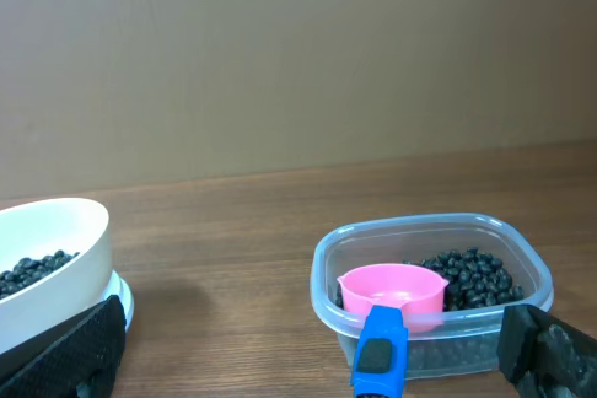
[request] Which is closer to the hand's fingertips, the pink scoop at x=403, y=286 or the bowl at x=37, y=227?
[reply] Of the pink scoop at x=403, y=286 and the bowl at x=37, y=227, the manipulator's fingertips sit nearer to the pink scoop.
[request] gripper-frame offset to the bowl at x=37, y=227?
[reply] The hand-frame displacement from the fingertips to the bowl at x=37, y=227 is 27.6 cm left, 13.4 cm down and 25.5 cm forward.
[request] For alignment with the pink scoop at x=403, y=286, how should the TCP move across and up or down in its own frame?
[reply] To center the pink scoop at x=403, y=286 on the tool axis, the gripper moves 6.5 cm right and 13.6 cm down.
